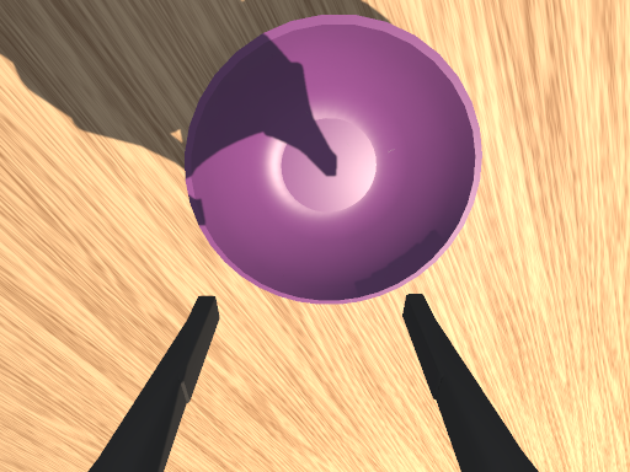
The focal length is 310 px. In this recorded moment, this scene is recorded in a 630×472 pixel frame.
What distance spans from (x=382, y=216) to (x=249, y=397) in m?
0.215

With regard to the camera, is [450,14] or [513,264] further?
[513,264]

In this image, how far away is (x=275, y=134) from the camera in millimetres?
170

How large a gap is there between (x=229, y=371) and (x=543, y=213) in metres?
0.269

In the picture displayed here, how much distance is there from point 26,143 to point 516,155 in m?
0.285

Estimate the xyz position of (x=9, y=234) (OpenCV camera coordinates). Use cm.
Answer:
(-20.3, -0.1, 20.3)

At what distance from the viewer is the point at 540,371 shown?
0.890ft

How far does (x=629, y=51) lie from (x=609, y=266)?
0.464 feet

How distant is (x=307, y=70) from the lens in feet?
0.471

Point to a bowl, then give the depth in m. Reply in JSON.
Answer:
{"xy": [332, 159], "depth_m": 0.177}

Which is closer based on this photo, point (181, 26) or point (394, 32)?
point (394, 32)

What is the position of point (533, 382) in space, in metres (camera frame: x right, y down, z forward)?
(0.199, 0.134, 0.278)

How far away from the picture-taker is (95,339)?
0.814 ft

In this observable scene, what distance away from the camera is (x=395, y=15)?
0.149m

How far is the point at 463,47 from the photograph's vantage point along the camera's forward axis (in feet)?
0.510

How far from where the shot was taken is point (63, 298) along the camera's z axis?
228 mm

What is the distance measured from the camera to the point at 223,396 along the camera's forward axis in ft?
0.928

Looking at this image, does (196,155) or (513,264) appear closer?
(196,155)
